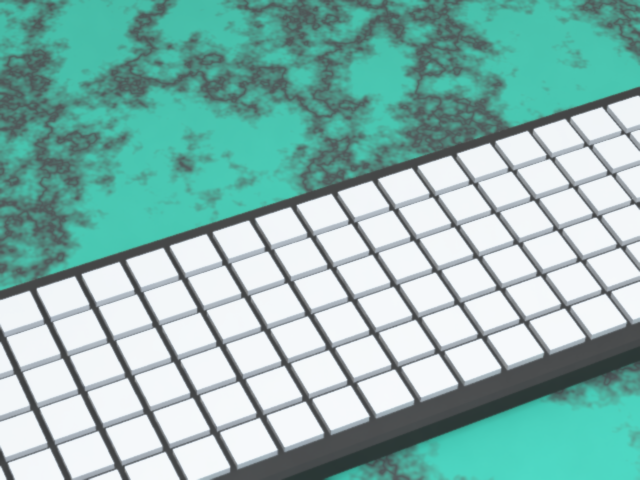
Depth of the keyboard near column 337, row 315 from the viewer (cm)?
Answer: 71.8 cm
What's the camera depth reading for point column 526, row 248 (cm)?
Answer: 74.7 cm
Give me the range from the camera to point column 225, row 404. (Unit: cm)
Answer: 68.6 cm
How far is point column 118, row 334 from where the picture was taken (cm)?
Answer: 70.9 cm
